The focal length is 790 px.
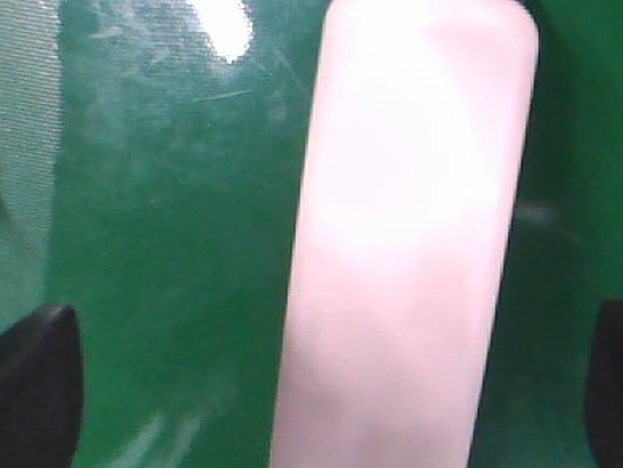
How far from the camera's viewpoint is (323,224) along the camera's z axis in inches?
5.81

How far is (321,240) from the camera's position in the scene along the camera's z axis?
148mm

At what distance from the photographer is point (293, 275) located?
155mm

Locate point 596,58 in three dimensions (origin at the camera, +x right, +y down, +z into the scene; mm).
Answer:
(68, -42, 184)

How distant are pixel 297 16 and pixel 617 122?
8.2 centimetres

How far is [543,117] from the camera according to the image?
0.623 feet

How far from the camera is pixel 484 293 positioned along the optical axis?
0.144m

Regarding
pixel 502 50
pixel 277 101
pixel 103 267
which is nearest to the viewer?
pixel 502 50

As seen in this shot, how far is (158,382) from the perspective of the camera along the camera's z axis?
22.5 cm

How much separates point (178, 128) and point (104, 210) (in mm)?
31

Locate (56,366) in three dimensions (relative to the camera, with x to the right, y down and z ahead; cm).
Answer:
(-3.3, 1.7, 10.7)

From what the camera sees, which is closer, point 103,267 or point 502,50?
point 502,50

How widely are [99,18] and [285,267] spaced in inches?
3.13

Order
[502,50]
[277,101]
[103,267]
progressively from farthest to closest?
[103,267], [277,101], [502,50]

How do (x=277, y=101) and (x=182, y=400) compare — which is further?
(x=182, y=400)

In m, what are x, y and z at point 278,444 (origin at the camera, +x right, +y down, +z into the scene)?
(-0.006, 0.041, 0.161)

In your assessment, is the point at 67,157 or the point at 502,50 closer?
the point at 502,50

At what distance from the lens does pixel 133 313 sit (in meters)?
0.220

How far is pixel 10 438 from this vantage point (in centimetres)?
8.7

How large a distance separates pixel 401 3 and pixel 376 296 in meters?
0.053

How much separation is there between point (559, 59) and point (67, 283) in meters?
0.142

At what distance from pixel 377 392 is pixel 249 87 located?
0.086m

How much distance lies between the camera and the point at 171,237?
0.212m
